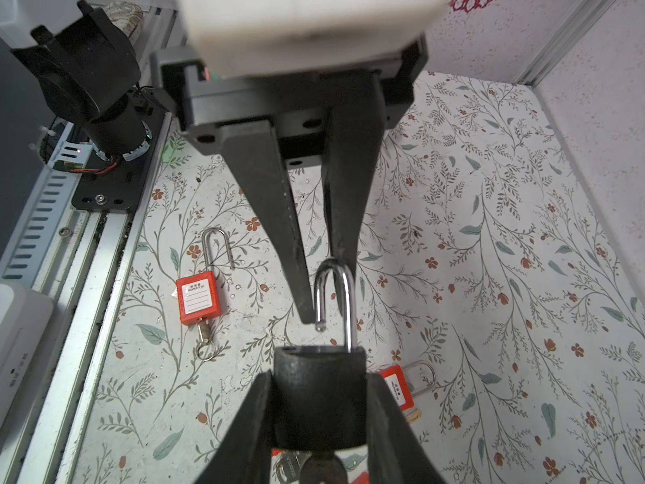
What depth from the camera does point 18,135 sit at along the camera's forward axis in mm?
351

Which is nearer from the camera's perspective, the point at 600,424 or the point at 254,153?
the point at 254,153

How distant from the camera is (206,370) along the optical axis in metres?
0.286

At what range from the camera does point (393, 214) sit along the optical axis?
0.399m

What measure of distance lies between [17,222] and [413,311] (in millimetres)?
479

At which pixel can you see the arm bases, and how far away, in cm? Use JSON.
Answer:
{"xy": [104, 125], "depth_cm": 30.6}

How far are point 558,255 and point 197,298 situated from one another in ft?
1.684

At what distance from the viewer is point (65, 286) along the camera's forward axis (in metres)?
0.293

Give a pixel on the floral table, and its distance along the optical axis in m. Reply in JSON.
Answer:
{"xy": [247, 351], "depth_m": 0.299}

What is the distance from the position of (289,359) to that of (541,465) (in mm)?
378

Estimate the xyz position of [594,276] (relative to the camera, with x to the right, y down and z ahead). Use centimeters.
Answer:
(41.0, 4.8, 41.4)

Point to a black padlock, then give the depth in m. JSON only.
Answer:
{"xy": [319, 398], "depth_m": 0.087}

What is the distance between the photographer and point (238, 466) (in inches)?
2.37

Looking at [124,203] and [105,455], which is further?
[124,203]

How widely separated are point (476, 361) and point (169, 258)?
0.388m

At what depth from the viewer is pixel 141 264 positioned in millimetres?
316

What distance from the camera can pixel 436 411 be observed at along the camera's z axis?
306 millimetres

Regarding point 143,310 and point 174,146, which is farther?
point 174,146

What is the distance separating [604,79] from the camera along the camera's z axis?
0.496 m

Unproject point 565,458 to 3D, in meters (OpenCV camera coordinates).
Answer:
(0.270, 0.224, 0.309)
